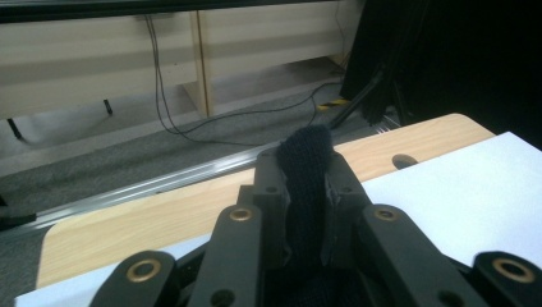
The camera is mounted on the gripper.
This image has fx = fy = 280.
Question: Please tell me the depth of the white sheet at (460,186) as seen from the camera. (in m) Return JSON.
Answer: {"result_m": 0.434}

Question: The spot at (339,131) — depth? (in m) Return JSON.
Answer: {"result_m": 1.586}

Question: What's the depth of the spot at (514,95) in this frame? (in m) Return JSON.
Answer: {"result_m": 1.061}

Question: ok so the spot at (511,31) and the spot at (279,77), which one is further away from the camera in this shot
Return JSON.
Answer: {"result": "spot at (279,77)"}

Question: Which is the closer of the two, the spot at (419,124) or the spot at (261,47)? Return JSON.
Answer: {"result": "spot at (419,124)"}

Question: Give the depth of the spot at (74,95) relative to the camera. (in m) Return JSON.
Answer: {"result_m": 1.162}

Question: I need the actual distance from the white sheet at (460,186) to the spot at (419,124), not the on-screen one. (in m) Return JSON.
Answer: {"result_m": 0.185}

